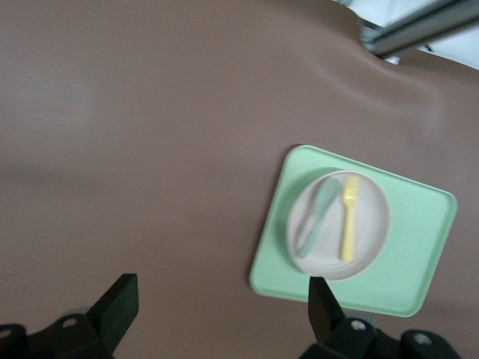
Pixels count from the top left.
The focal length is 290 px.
Q: Report the horizontal and vertical correction that brings the gripper in line with the yellow fork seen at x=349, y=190.
(A) right: 199 mm / up: 19 mm (B) left: 199 mm / up: 19 mm
A: A
Q: What's the remaining forward stroke to the plate seen at x=323, y=262?
(A) 347 mm (B) 700 mm (C) 172 mm
A: A
Q: What's the forward offset of the yellow fork from the fingertips along the tool axis?
(A) 347 mm (B) 546 mm (C) 1347 mm (D) 857 mm
A: A
Q: do i go right to grab the plate seen at x=323, y=262?
(A) No (B) Yes
A: B
